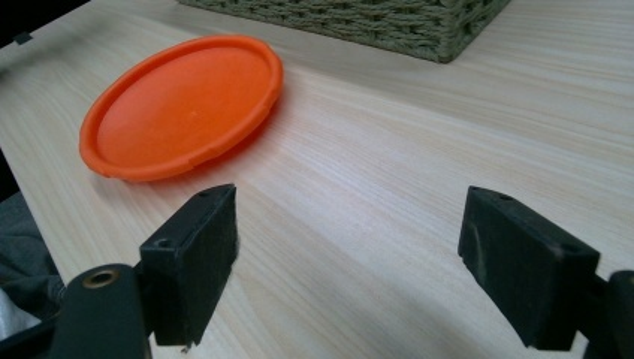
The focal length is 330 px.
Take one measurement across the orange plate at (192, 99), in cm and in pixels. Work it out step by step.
Actual size ≈ 14.6 cm
Edges: (83, 156), (278, 59)
Size in the image = √((278 − 83)² + (156 − 59)²) = 218 px
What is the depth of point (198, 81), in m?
0.263
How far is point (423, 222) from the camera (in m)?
0.150
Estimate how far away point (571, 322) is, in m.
0.065
